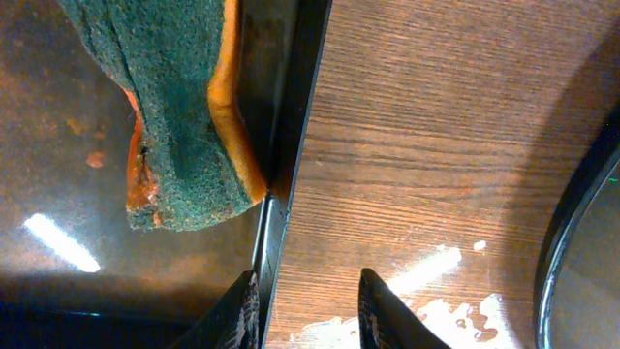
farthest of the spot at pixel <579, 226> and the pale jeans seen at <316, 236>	Pale jeans not found.
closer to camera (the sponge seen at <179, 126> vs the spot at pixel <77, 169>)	The sponge seen at <179, 126>.
